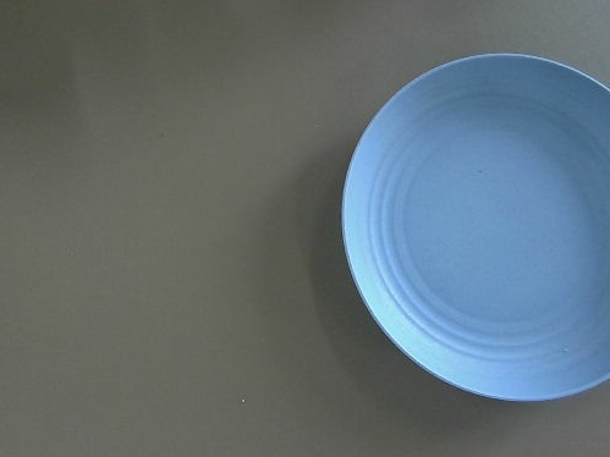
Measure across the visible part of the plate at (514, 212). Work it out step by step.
Physical span ~ 22.5 cm
Edge pixels: (513, 54), (513, 400)
Apparent span = 400 - 54 = 346 px
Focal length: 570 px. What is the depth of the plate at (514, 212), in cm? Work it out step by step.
Distance from the camera = focal length * physical span / apparent span = 570 * 22.5 / 346 = 37.1 cm
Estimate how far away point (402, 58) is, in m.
0.41
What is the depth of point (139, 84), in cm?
40.2
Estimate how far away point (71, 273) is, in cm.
37.8
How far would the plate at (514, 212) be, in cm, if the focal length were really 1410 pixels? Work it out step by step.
Distance from the camera = focal length * physical span / apparent span = 1410 * 22.5 / 346 = 91.7 cm
